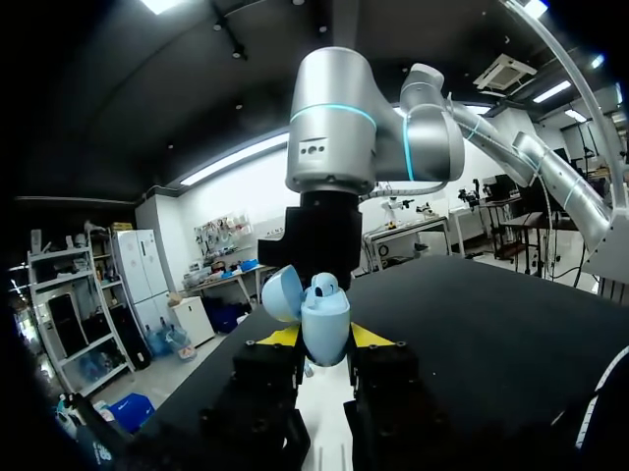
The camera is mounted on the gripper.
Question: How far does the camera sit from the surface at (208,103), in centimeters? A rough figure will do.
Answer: 213 centimeters

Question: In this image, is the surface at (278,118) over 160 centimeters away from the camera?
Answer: yes

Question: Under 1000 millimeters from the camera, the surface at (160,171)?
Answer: no

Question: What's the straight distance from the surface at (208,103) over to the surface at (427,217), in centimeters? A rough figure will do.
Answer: 348 centimeters

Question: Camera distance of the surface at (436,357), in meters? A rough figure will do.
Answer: 0.21 meters

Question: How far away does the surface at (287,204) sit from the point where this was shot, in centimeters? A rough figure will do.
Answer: 319 centimeters

